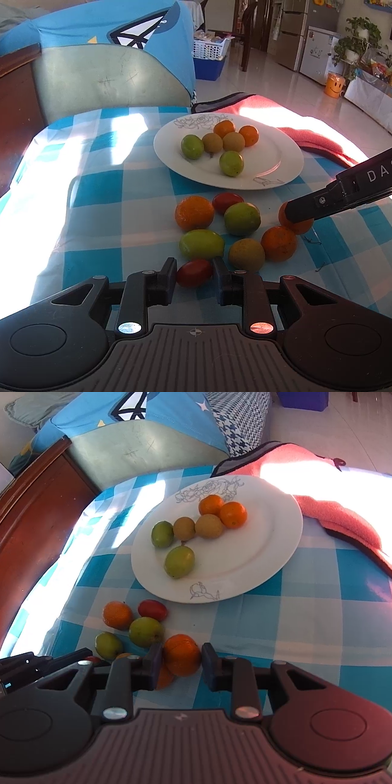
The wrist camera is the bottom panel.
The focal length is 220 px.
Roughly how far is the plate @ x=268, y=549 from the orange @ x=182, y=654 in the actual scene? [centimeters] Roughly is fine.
It's about 13 cm.
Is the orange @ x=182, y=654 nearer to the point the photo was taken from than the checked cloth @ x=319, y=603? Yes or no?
Yes.
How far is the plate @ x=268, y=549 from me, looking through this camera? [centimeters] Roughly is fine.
About 21 cm.
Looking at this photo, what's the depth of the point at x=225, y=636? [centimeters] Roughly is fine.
Looks like 19 cm.
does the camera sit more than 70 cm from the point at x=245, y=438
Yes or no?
No.
